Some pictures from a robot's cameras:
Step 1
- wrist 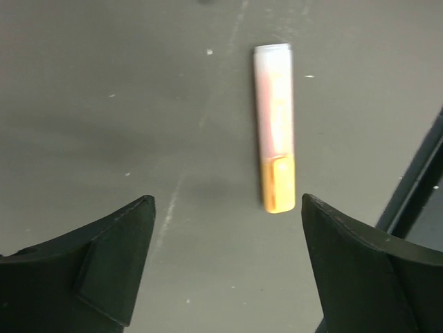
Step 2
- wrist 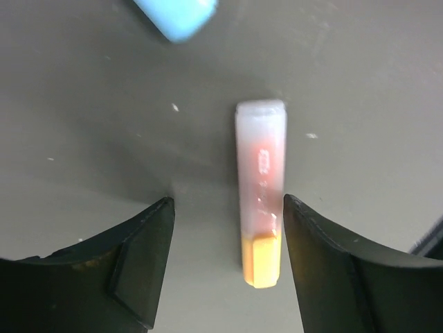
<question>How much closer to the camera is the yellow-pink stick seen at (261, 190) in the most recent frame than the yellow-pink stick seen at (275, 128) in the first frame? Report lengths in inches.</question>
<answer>1.7</answer>
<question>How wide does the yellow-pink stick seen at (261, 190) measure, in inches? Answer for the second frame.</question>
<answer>0.9</answer>
